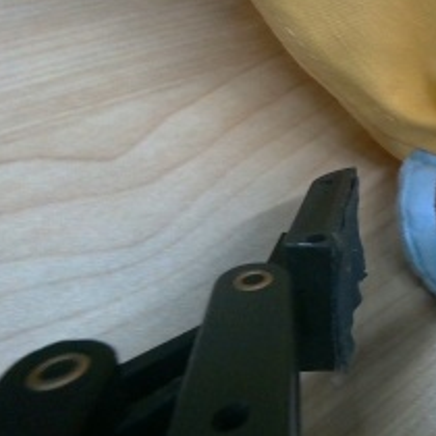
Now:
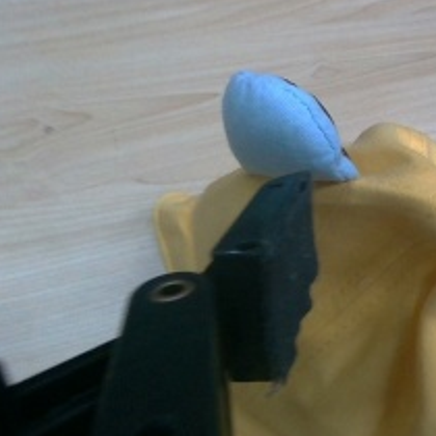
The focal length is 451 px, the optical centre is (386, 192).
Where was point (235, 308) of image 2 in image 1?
on the gripper
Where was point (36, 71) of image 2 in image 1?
out of view
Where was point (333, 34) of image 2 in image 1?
out of view
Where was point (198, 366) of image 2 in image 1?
on the gripper
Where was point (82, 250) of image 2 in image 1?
out of view
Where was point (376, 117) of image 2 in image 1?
out of view
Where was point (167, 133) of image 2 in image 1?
out of view
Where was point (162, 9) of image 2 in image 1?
out of view
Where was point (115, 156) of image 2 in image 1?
out of view
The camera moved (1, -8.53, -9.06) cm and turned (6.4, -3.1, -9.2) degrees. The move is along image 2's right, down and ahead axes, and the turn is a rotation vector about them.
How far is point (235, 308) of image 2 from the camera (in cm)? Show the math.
Same point in image 1: it moves with the camera, so can't triangulate
Estimated depth ≈ 7.3 cm
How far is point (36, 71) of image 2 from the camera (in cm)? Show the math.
Same point in image 1: out of view, so can't triangulate
Estimated depth ≈ 26.4 cm
